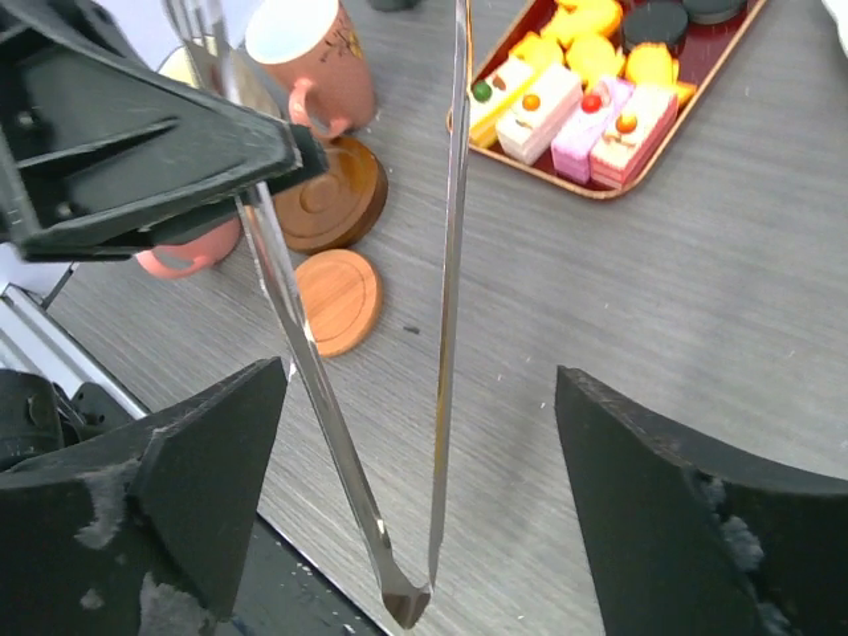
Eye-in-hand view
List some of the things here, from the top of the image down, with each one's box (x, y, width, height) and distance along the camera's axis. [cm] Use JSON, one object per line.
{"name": "black round object", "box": [621, 0, 68, 53], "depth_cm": 38.5}
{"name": "pink mug", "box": [245, 0, 131, 140], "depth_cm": 38.2}
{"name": "red tray", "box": [470, 0, 297, 200], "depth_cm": 37.7}
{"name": "yellow toy food", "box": [509, 32, 55, 40], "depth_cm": 40.8}
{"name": "yellow toy food", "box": [566, 33, 61, 58], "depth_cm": 39.0}
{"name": "yellow toy food", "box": [624, 44, 73, 65], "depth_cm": 37.2}
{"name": "toy cake slice", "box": [469, 57, 69, 91], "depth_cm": 38.7}
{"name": "toy cake slice", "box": [496, 64, 87, 102], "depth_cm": 36.6}
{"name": "toy cake slice", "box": [551, 76, 82, 108], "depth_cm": 35.1}
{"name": "toy cake slice", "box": [590, 85, 87, 103], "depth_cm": 33.2}
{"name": "dark brown wooden coaster", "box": [274, 136, 114, 118], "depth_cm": 42.4}
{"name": "light brown wooden coaster", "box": [295, 249, 88, 107], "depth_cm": 40.4}

